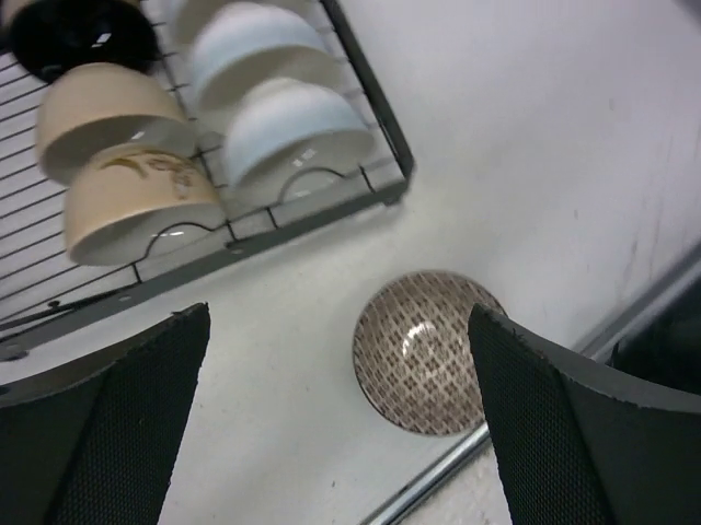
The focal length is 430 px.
Distance, pixel (443, 475) to pixel (554, 202), in millimeters? Tell me briefly. Answer: Taking depth into account, pixel (443, 475) and pixel (554, 202) are 269 mm apart.
Distance, pixel (424, 66) to pixel (286, 27), in millimeters? Tell me briefly. Answer: Taking depth into account, pixel (424, 66) and pixel (286, 27) are 177 mm apart.
Distance, pixel (595, 276) to pixel (681, 387), in millimeters? Tell me briefly. Answer: Taking depth into account, pixel (595, 276) and pixel (681, 387) are 113 mm apart.
Check which of pixel (595, 276) and pixel (286, 27) is farther from the camera. Tell me briefly. Answer: Out of pixel (595, 276) and pixel (286, 27), the one further from the camera is pixel (595, 276).
I wonder if pixel (681, 387) is further away from the camera than pixel (424, 66). Reply YES or NO. Answer: NO
What distance separates pixel (305, 327) from the camera, in millimeters? Tell me briefly. Answer: Seen from the camera, pixel (305, 327) lies at a depth of 383 mm.
Find the distance between pixel (443, 475) and the camera. Answer in millimeters. Tell me briefly. Answer: From the lens, pixel (443, 475) is about 359 mm away.
What's the distance to pixel (554, 202) from the camera position, in millimeters? Tell me briefly. Answer: Seen from the camera, pixel (554, 202) lies at a depth of 406 mm.
